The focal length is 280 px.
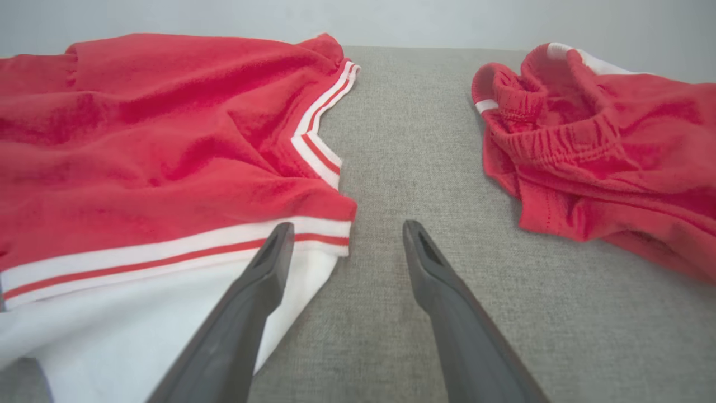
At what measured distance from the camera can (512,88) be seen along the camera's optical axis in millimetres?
162

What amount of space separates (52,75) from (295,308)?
288 mm

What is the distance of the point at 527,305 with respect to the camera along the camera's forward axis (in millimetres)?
121

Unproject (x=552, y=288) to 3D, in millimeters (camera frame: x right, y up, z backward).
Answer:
(89, -30, -125)

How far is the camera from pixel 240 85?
20.5cm

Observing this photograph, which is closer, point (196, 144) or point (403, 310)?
point (403, 310)

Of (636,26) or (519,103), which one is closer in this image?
(519,103)

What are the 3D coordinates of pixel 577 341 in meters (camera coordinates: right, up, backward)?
(0.092, -0.049, -0.113)

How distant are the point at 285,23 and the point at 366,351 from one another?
1.702 ft

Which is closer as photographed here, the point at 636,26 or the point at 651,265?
the point at 651,265

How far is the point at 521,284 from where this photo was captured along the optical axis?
4.97 inches

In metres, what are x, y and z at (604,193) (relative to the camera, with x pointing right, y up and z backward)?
(0.111, 0.014, -0.122)

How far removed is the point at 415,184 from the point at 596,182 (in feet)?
0.271

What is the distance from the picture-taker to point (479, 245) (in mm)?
137

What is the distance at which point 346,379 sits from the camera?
0.338 feet

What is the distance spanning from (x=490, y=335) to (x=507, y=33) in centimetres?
50.4

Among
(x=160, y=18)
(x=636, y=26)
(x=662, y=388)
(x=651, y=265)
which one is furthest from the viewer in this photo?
(x=160, y=18)

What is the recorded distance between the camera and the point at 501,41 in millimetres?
417

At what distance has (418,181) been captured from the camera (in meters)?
0.163

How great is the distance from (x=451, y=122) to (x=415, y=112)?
0.028 metres

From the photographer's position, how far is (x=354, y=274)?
0.127 meters

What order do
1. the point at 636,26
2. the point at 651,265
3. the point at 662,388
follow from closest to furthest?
the point at 662,388 → the point at 651,265 → the point at 636,26

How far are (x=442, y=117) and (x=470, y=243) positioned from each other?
11.2cm
